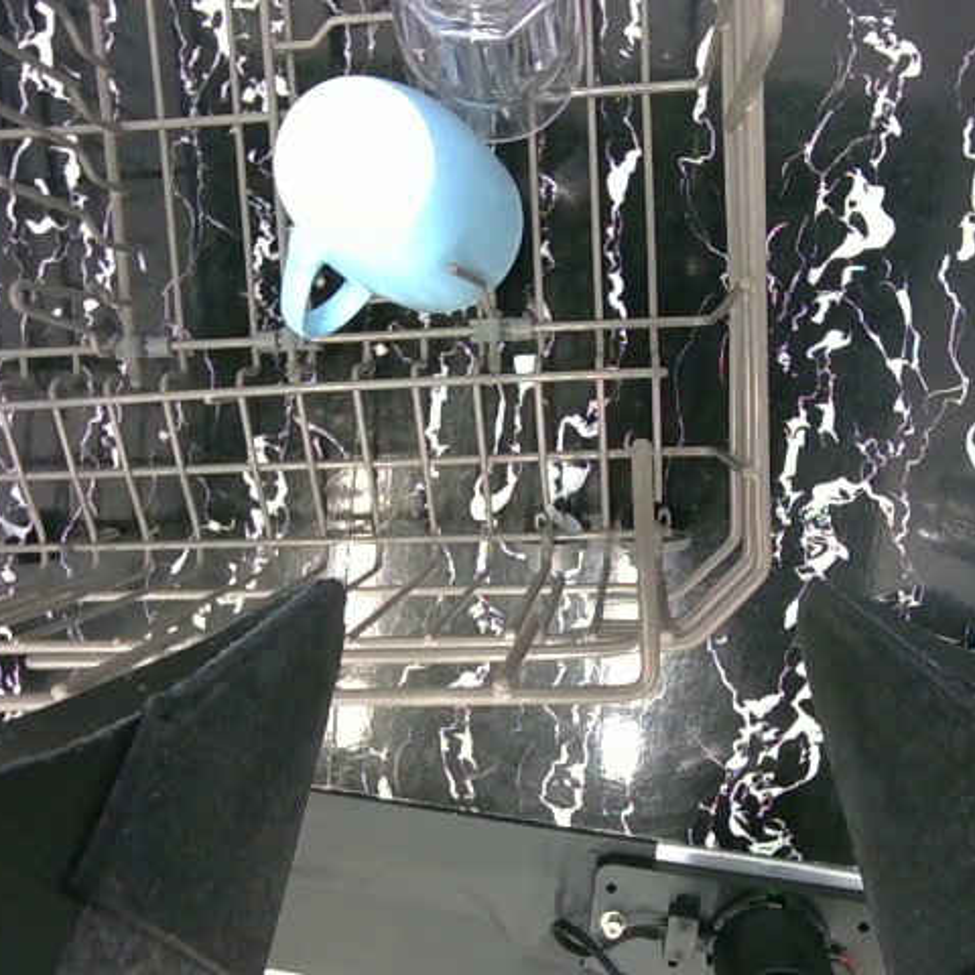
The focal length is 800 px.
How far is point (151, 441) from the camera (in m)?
0.449
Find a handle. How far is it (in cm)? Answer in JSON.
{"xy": [307, 254], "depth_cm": 29.9}
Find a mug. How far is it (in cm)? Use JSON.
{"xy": [397, 198], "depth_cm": 27.5}
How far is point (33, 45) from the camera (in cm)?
42.7
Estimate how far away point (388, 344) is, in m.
0.428
